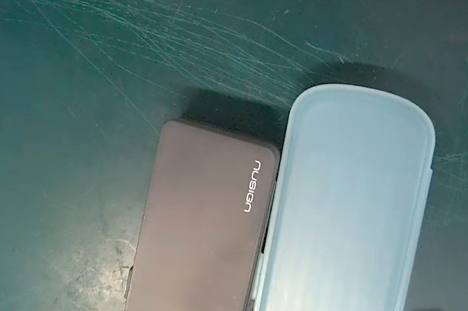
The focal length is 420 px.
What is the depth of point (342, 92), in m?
0.225
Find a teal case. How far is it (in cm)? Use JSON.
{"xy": [351, 192], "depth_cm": 22.5}
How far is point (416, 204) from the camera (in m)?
0.218
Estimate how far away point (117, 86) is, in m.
0.274
